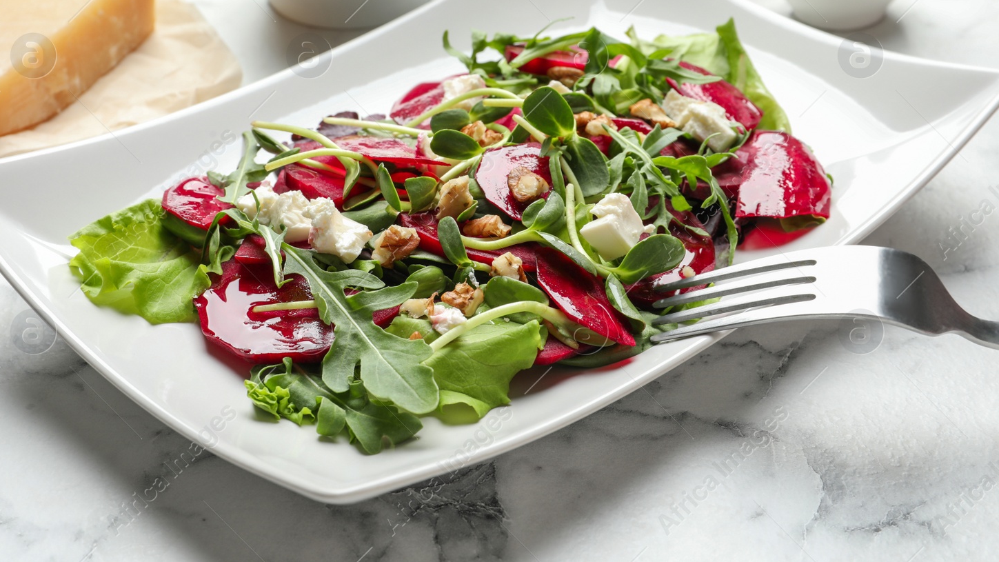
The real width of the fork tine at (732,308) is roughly 0.003 metres.
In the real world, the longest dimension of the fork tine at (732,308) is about 0.049 metres.
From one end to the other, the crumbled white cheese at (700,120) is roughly 0.028 metres.
